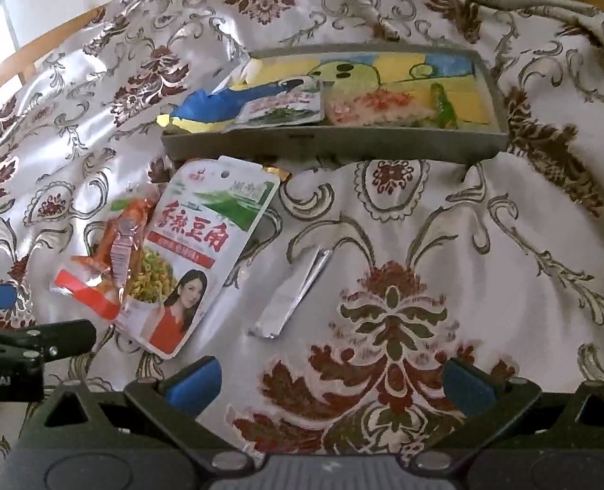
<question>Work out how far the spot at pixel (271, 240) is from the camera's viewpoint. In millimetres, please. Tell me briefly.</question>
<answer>Approximately 254 millimetres.</answer>
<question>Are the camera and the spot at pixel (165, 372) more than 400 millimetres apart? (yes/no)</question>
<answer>no</answer>
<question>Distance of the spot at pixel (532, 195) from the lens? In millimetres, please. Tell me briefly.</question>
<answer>Somewhere near 225 millimetres.</answer>
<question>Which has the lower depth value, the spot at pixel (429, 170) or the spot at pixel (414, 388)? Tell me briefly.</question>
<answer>Looks like the spot at pixel (414, 388).</answer>
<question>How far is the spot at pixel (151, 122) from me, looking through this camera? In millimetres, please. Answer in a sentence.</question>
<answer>That's 407 millimetres.</answer>
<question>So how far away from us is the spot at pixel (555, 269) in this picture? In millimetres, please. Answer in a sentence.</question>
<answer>The camera is 197 millimetres from the spot at pixel (555, 269).</answer>
